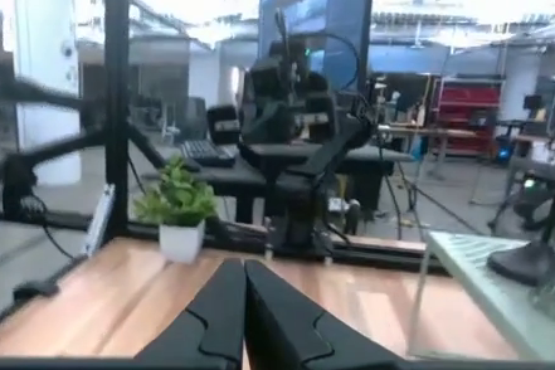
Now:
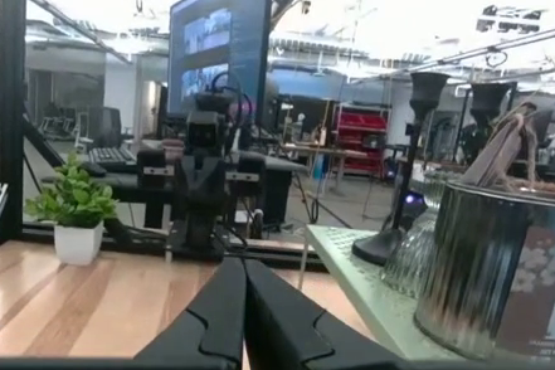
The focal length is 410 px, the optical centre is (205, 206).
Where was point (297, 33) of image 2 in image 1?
[392, 4]
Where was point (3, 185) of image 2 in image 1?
[110, 186]
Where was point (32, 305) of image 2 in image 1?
[144, 303]
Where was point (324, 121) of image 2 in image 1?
[423, 98]
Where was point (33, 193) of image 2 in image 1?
[136, 191]
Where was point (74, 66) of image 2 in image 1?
[161, 57]
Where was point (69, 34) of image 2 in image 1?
[155, 26]
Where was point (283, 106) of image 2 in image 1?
[377, 85]
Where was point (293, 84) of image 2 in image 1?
[387, 61]
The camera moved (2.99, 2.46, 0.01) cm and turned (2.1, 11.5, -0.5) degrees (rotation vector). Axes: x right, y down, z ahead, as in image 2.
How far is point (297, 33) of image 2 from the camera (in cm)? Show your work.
In image 1: (392, 4)
Lens distortion: small
Corrected for the turn = (392, 4) rotated by (-2.1, -11.5, 0.5) degrees = (299, 36)
Disparity in y = 36 − 33 = 3 px, too small to triangulate
Depth by eye ≈ 448.6 cm
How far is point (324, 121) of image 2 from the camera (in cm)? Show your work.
In image 1: (423, 98)
Lens distortion: small
Corrected for the turn = (423, 98) rotated by (-2.1, -11.5, 0.5) degrees = (326, 123)
Disparity in x = 326 − 324 = 2 px, too small to triangulate
Depth by eye ≈ 462.3 cm
